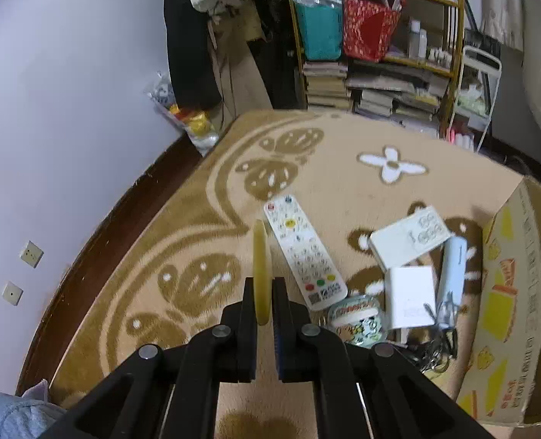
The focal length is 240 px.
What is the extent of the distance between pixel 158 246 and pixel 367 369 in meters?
0.323

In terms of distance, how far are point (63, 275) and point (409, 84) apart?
1.758m

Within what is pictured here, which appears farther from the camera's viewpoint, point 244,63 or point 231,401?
point 244,63

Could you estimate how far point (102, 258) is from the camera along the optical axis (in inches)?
34.84

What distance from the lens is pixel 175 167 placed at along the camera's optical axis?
116.3cm

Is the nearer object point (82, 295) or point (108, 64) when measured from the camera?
point (108, 64)

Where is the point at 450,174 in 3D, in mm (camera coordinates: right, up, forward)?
(295, 74, 299)

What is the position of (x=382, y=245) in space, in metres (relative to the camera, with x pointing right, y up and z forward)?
(0.121, -0.028, 0.236)

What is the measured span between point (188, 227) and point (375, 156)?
0.310m

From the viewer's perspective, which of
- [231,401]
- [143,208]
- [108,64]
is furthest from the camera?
[143,208]

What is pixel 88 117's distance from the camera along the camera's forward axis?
66.5cm

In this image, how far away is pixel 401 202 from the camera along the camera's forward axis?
0.281 metres

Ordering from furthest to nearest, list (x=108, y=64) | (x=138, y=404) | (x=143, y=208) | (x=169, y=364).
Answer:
(x=143, y=208)
(x=108, y=64)
(x=169, y=364)
(x=138, y=404)

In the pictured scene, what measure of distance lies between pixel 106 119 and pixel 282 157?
0.844 metres

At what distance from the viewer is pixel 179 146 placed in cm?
115.1

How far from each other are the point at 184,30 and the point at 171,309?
0.937m

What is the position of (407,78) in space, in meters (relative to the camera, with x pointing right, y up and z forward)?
(0.609, 0.625, 0.779)

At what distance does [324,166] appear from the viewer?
344 millimetres

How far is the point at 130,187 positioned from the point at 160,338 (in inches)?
38.39

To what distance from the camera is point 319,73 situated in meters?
0.849

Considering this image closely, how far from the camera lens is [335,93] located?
90.6 cm

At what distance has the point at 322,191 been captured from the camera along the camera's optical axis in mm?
314

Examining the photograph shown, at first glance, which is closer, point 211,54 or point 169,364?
point 169,364
